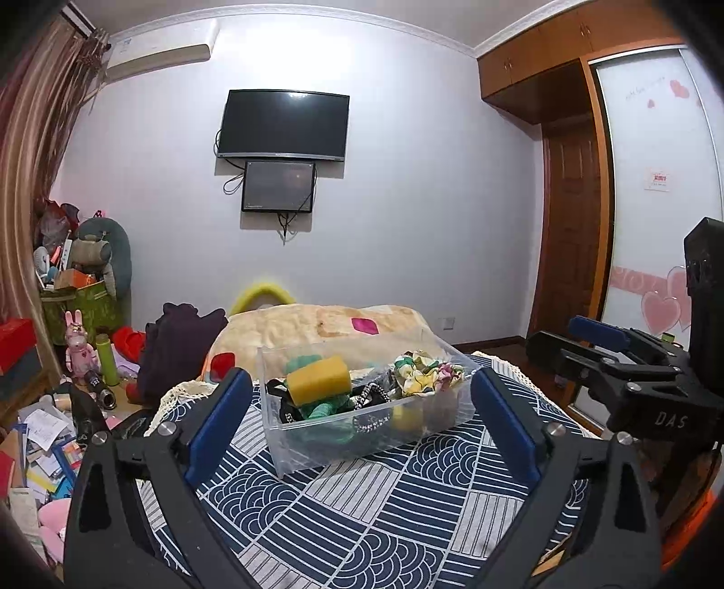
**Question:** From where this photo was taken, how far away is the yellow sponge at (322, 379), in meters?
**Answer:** 0.268 m

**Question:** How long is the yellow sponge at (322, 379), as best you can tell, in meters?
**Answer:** 0.065 m

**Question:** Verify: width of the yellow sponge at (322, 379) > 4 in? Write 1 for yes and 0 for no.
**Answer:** 0

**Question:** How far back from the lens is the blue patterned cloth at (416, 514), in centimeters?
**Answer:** 19.0 cm

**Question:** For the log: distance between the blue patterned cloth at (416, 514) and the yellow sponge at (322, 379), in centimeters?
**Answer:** 16.4 cm

